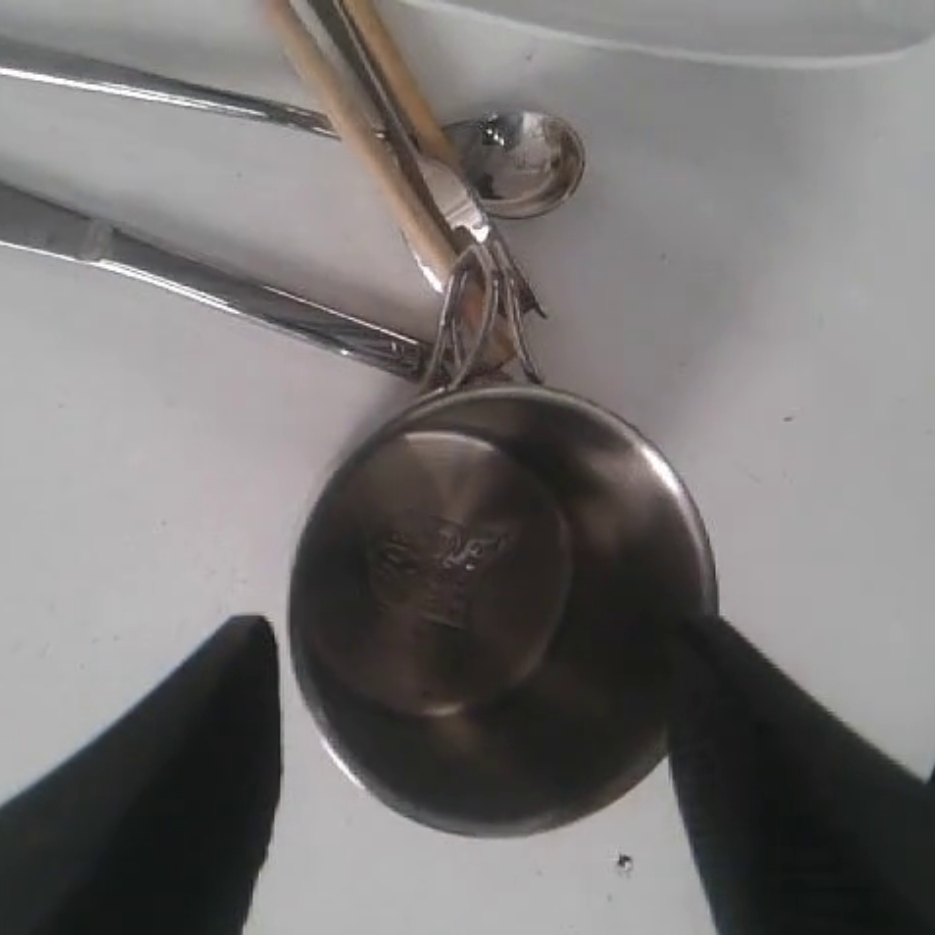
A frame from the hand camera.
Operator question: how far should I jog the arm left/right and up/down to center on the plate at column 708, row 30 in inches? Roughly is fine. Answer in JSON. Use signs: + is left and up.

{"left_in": -3, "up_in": 3}

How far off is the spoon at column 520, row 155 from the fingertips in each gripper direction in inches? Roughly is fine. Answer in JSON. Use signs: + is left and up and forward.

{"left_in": -1, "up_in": 2, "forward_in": 6}

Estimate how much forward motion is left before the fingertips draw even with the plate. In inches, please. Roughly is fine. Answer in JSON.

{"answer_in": 8}

